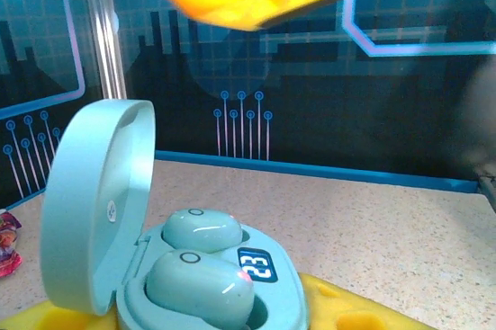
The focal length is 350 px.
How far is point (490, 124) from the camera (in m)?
0.554
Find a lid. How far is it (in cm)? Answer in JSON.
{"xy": [96, 194], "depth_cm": 5.0}
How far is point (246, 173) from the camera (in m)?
0.659
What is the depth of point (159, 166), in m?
0.725
